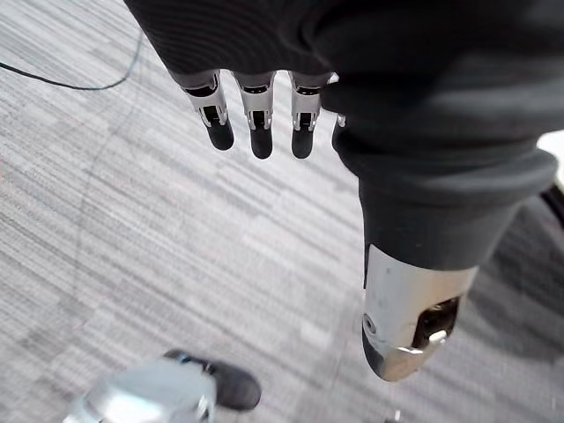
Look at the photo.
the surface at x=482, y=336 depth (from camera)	719 millimetres.
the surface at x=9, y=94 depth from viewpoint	697 millimetres.
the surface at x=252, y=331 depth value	582 millimetres.
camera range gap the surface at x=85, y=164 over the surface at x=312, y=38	607 millimetres.
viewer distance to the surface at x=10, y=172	616 millimetres.
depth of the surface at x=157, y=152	723 millimetres.
